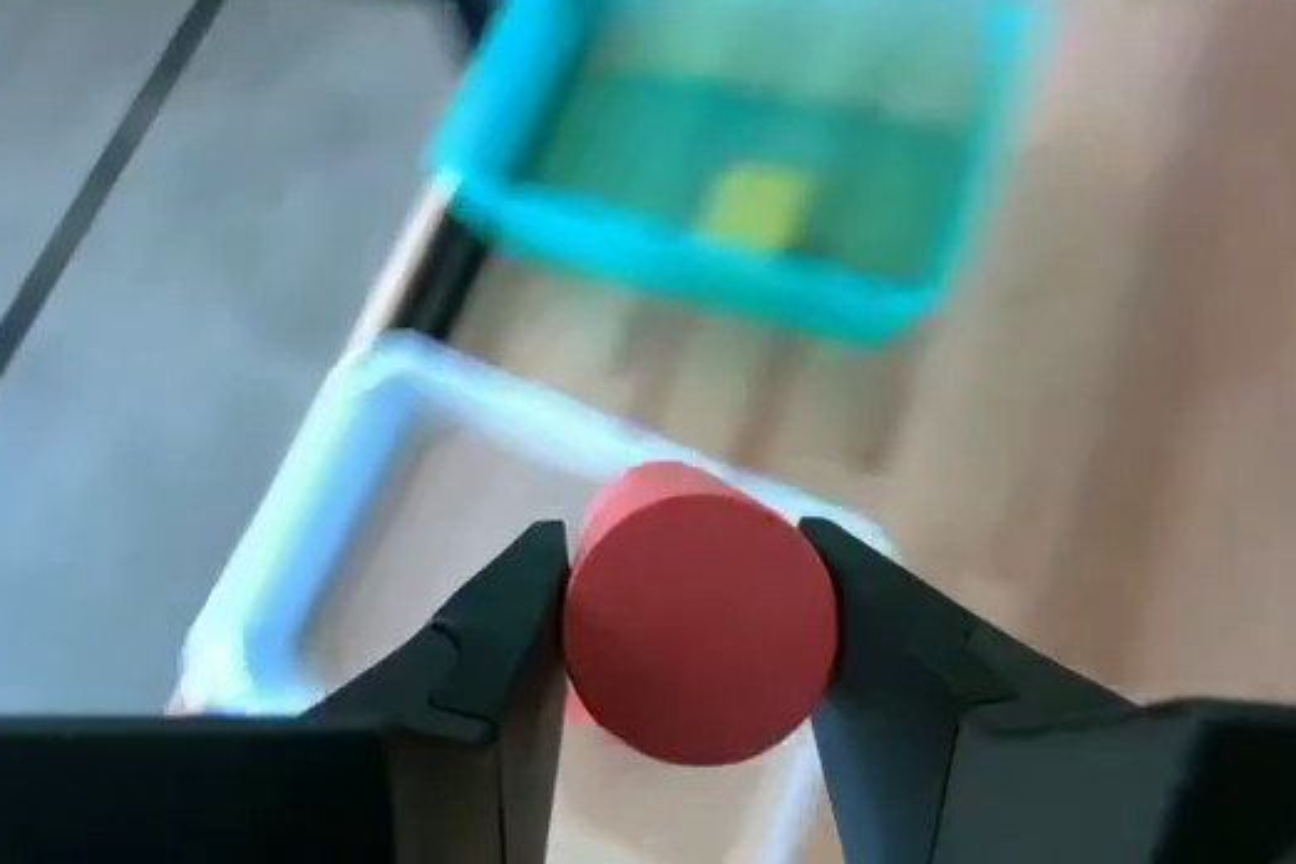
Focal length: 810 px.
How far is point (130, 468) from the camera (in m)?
1.34
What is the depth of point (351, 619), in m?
0.31
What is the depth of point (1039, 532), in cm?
27.1
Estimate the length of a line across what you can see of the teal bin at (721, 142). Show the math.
True size: about 18.6 cm
Edges: (481, 46), (994, 177)
Size in pixels = sqrt((994 - 481)^2 + (177 - 46)^2) = 529 px
